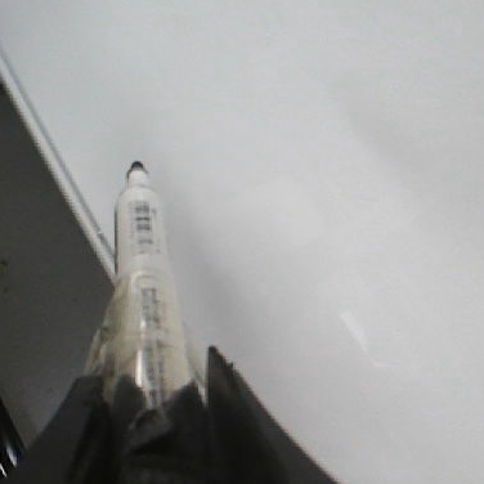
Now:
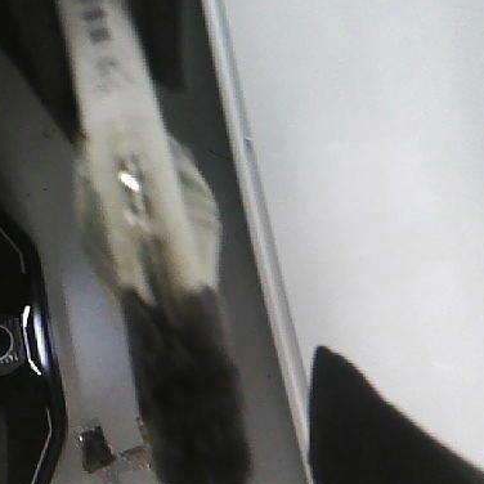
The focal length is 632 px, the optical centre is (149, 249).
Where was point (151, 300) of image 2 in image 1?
moved
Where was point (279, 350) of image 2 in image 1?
hidden
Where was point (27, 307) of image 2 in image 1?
out of view
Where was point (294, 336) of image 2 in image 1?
hidden
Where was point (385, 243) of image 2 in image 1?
[224, 284]
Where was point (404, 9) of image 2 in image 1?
[170, 105]
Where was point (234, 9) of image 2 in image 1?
[59, 135]
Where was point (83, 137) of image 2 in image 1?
moved
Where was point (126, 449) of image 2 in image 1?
out of view
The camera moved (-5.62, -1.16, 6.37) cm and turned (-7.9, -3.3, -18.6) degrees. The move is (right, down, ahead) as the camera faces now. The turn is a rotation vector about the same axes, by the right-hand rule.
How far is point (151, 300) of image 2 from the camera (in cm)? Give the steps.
Match in image 1: it moved, so can't triangulate
Estimated depth ≈ 11.6 cm
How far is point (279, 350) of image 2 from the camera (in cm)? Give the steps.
Match in image 1: hidden, so can't triangulate
Estimated depth ≈ 40.7 cm
